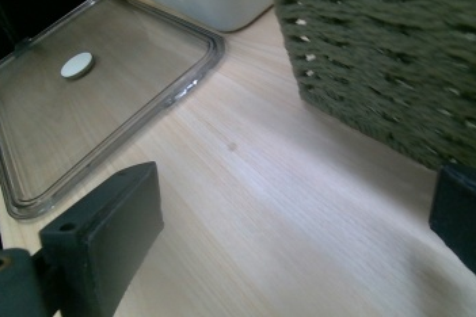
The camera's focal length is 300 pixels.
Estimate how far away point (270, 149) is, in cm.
17.1
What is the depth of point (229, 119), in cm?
19.5
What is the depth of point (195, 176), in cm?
17.7
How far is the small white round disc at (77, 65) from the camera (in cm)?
31.7
